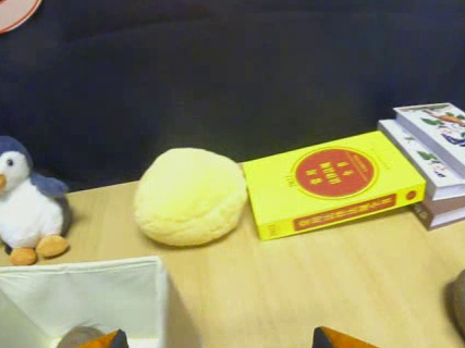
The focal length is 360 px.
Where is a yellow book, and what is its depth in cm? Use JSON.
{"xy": [331, 186], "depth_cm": 52.2}
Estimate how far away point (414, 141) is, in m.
0.585
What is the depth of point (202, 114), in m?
0.696
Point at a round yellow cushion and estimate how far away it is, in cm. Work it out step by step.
Pixel: (190, 197)
Edge pixels: (133, 197), (248, 197)
Size in the image = 248 − 133 = 115 px
Physical size ≈ 16.1 cm
Depth = focal length × physical size ÷ size in the image = 360 × 16.1 ÷ 115 = 50.4 cm
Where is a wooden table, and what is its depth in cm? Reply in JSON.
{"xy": [318, 277], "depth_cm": 44.5}
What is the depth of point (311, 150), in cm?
61.0
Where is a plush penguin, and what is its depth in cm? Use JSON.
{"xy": [17, 199], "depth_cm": 47.9}
